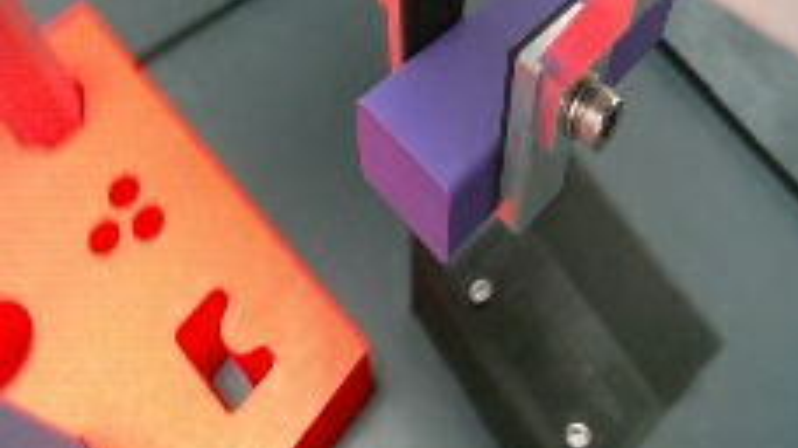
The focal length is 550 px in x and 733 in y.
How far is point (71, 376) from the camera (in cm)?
23.6
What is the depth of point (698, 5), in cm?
36.1
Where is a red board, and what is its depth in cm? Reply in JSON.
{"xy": [120, 239], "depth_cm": 26.0}
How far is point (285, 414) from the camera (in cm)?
23.4
